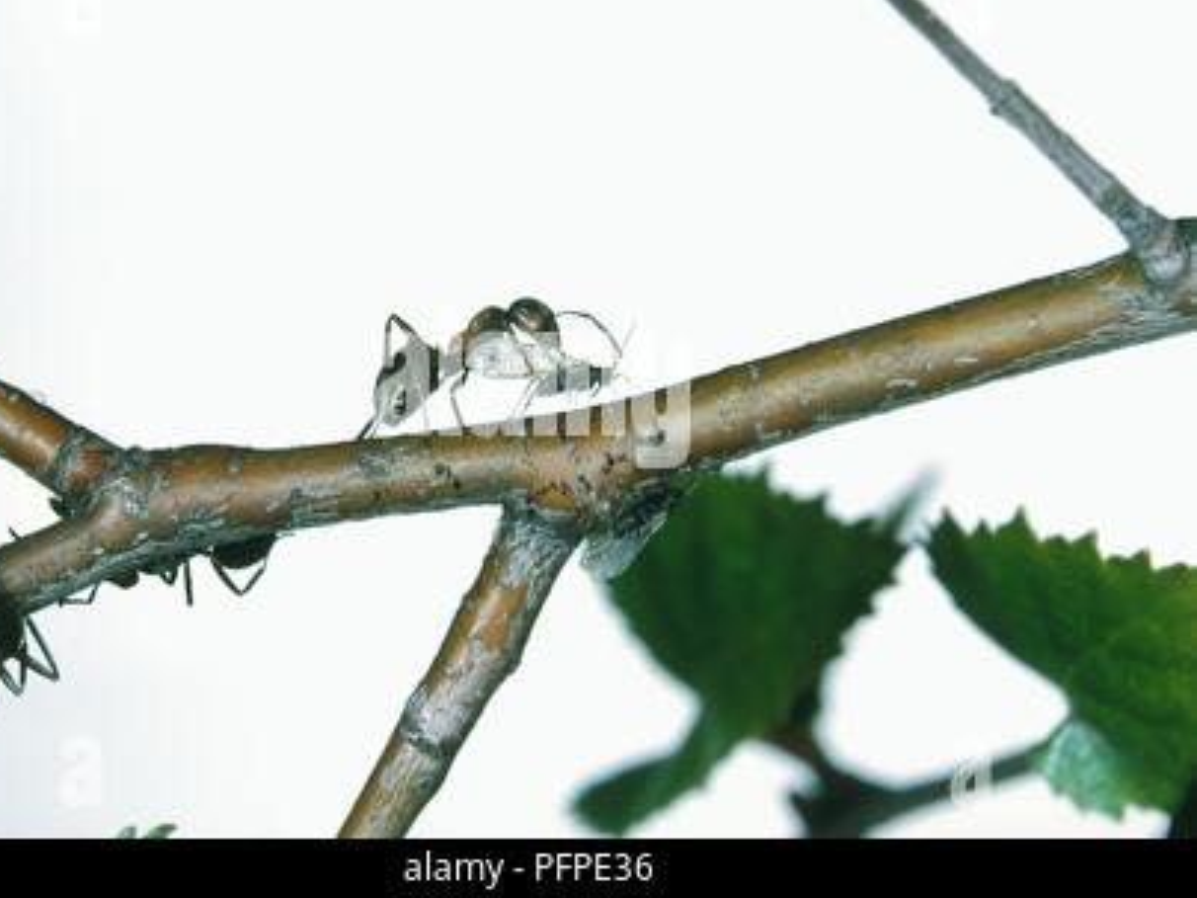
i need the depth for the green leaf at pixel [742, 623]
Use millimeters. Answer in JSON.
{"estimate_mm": 138}
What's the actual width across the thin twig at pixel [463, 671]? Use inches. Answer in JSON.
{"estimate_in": 0.1}
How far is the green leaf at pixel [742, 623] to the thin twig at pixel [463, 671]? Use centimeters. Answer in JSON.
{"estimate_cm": 4.9}
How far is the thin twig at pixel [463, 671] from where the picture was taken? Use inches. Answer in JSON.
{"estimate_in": 3.6}
